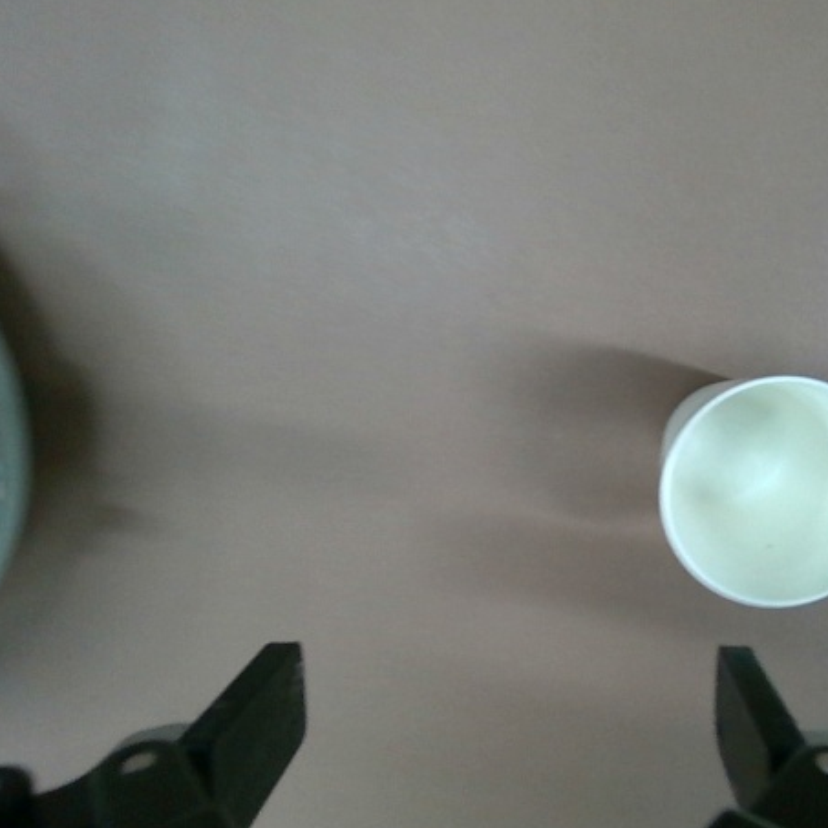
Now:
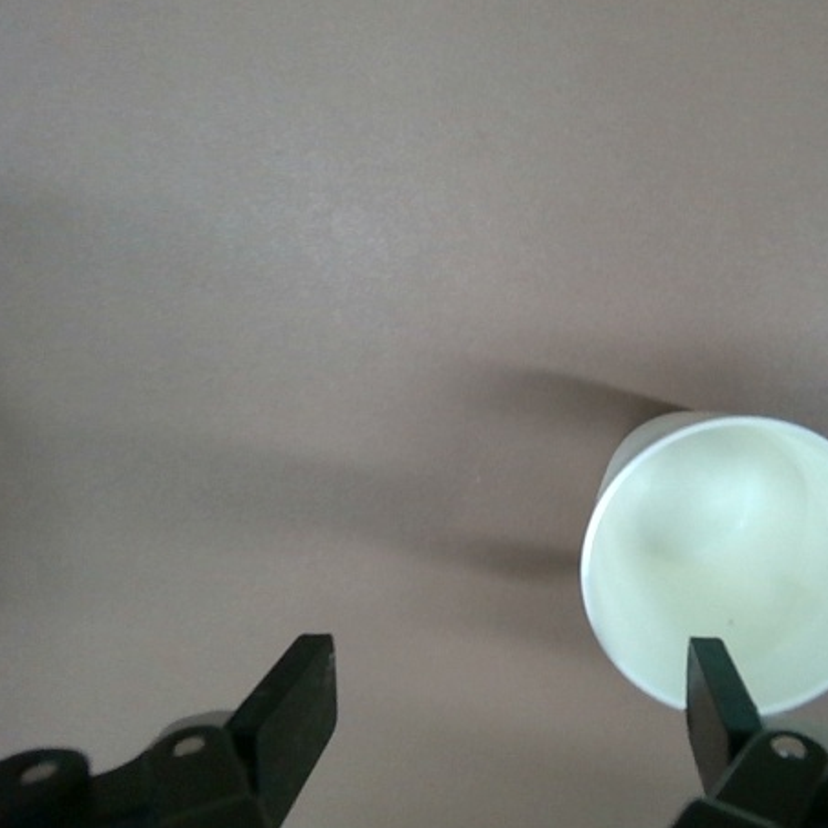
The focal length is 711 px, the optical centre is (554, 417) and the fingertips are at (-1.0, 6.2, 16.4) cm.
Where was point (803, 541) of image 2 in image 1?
[827, 481]
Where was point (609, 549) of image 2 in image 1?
[675, 493]
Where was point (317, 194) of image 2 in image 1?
[433, 203]
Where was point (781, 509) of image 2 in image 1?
[808, 456]
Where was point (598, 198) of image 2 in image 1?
[661, 206]
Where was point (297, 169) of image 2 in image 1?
[418, 182]
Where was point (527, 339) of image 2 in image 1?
[601, 322]
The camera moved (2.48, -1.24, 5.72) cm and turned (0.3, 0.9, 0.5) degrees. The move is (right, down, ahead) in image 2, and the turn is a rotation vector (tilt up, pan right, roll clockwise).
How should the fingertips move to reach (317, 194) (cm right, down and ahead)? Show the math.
In image 1: (433, 203)
Lens distortion: small
With the camera's turn undone = (433, 203) rotated by (-0.3, -0.9, -0.5) degrees = (420, 208)
Shift in x = 420 - 317 = 103 px
Pixels from centre = 420 - 554 = -134 px
Depth = (focal length * move right - pixels from centre * move ahead) / shift = (711 * 2.48 - (-134) * 5.72) / 103 = (1763.28 - (-766.48)) / 103 = 2529.76 / 103 = 24.6 cm
Right of the camera = (x - centre x) * depth / focal length = (317 - 554) * 24.6 / 711 = -8.2 cm
Down from the camera = (y - centre y) * depth / focal length = (194 - 417) * 24.6 / 711 = -7.7 cm
Offset = (right, down, depth) - fingertips = (-8.2, -7.7, 24.6) - (-1.0, 6.2, 16.4) = (-7.2, -13.9, 8.2) cm
If I closed now, would that point be between the fingertips? no
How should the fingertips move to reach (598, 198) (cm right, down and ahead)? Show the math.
In image 1: (661, 206)
Lens distortion: small
With the camera's turn undone = (661, 206) rotated by (-0.3, -0.9, -0.5) degrees = (648, 210)
Shift in x = 648 - 598 = 50 px
Pixels from centre = 648 - 554 = 94 px
Depth = (focal length * move right - pixels from centre * move ahead) / shift = (711 * 2.48 - 94 * 5.72) / 50 = (1763.28 - 537.68) / 50 = 1225.6 / 50 = 24.5 cm
Right of the camera = (x - centre x) * depth / focal length = (598 - 554) * 24.5 / 711 = 1.5 cm
Down from the camera = (y - centre y) * depth / focal length = (198 - 417) * 24.5 / 711 = -7.5 cm
Offset = (right, down, depth) - fingertips = (1.5, -7.5, 24.5) - (-1.0, 6.2, 16.4) = (2.5, -13.7, 8.1) cm
If I closed now, would that point be between the fingertips? no
